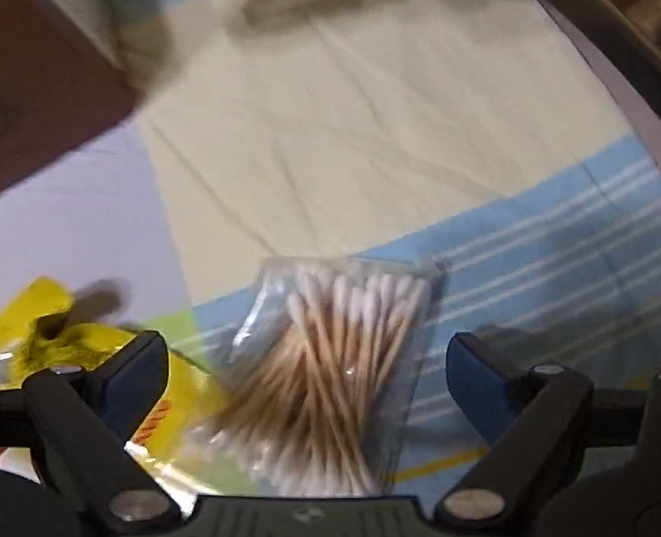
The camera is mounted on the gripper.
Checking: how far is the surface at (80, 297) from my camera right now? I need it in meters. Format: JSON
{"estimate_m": 0.208}
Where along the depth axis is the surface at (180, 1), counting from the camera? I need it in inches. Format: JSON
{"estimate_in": 9.4}
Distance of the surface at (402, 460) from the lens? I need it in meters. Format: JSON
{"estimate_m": 0.169}
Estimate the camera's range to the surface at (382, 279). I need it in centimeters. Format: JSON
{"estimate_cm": 18.1}
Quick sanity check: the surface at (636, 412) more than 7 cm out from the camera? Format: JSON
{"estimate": true}
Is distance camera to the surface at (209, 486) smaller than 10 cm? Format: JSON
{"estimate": false}
